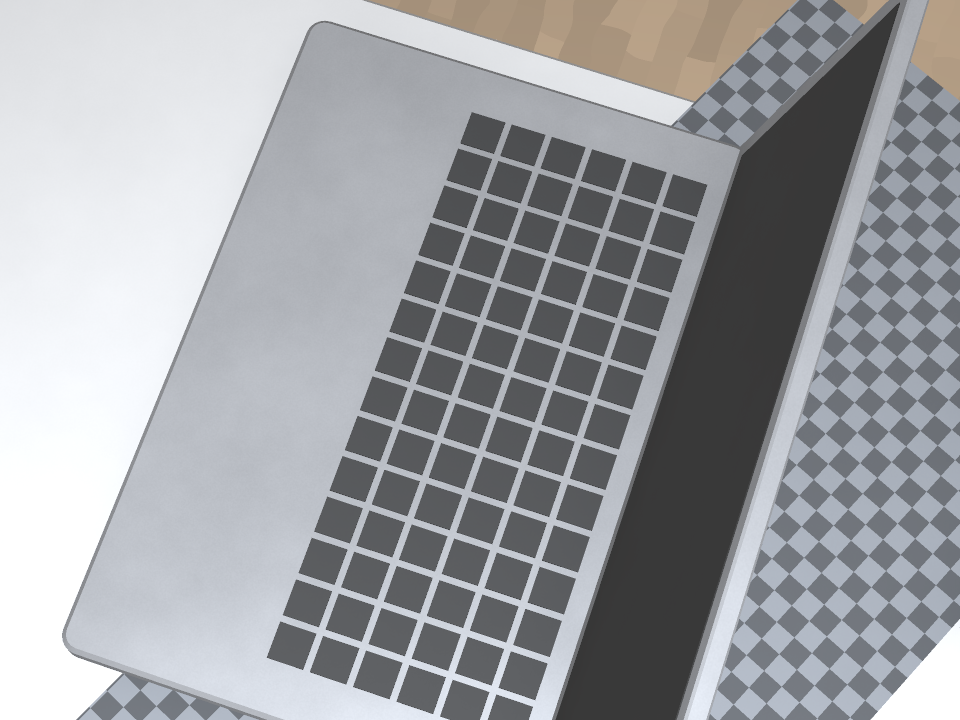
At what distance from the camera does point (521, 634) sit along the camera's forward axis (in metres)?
0.93

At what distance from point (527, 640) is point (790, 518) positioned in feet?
0.42

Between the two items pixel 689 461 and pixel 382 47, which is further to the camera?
pixel 382 47

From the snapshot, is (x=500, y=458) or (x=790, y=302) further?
(x=500, y=458)

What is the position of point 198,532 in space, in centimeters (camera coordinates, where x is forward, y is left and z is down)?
(94.4, 11.9, 7.3)

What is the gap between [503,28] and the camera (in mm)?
1777

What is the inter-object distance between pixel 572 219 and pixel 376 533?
16.7 centimetres

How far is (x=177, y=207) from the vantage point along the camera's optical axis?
1.01 meters

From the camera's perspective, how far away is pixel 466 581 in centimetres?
93.6

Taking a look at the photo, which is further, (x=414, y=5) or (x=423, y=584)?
(x=414, y=5)

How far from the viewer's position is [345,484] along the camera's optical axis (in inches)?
37.40

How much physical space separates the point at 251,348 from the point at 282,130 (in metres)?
0.10

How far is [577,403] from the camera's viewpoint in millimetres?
962

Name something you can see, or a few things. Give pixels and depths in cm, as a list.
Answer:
- laptop (485,395): 96.3 cm

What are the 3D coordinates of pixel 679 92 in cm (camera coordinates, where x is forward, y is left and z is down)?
(175.9, -15.7, -21.1)

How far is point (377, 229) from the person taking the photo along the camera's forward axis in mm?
990

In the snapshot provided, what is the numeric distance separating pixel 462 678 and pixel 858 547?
179 mm

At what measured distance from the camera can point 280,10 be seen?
1041 millimetres
